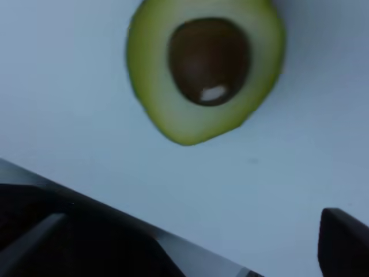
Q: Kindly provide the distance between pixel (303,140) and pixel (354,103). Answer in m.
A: 0.03 m
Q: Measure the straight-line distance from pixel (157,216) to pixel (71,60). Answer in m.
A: 0.13 m
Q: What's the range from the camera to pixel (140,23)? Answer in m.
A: 0.14 m
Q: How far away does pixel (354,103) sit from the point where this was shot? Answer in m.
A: 0.19 m
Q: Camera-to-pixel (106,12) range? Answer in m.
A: 0.18 m
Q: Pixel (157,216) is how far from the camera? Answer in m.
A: 0.26 m
